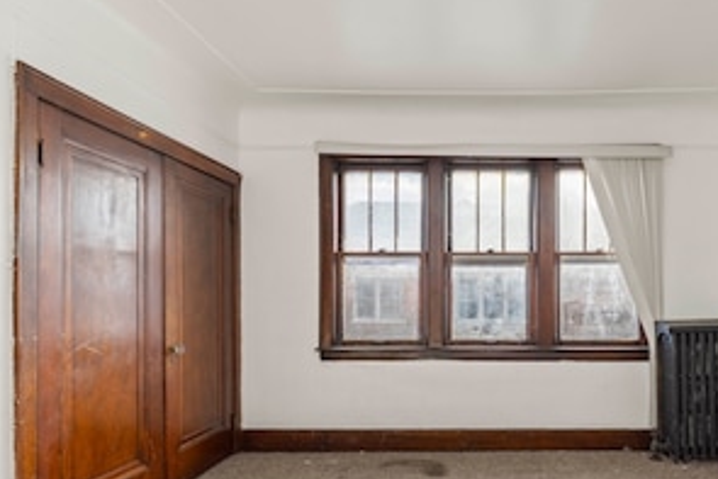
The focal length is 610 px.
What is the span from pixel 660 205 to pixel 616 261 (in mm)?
524

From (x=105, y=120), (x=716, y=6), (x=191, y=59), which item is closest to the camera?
(x=716, y=6)

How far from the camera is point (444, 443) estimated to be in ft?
14.2

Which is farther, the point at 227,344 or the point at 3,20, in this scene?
the point at 227,344

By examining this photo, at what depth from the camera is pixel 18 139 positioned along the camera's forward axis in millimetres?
2876

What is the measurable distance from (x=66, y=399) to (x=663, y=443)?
3.44 meters

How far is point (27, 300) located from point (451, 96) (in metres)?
2.68

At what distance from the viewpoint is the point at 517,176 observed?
182 inches

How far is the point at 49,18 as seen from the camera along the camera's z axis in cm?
311

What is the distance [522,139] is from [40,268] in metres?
3.02

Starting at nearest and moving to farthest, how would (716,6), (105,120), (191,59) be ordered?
(716,6) < (105,120) < (191,59)

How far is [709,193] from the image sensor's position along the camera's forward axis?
4.05 m

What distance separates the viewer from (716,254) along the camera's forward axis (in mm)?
4001

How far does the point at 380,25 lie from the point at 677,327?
8.60 ft

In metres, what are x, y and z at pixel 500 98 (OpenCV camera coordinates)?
(1.03, -0.98, 4.25)

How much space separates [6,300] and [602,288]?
3.56 meters

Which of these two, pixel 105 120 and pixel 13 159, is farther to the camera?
pixel 105 120

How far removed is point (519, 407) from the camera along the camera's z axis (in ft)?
14.0

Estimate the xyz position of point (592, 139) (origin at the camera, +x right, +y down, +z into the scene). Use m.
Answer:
(1.75, -0.74, 4.28)

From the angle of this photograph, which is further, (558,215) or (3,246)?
(558,215)

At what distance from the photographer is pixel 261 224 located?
4.89m

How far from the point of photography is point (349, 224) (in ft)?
16.0

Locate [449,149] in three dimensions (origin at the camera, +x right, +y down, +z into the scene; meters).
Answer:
(0.72, -0.65, 4.55)
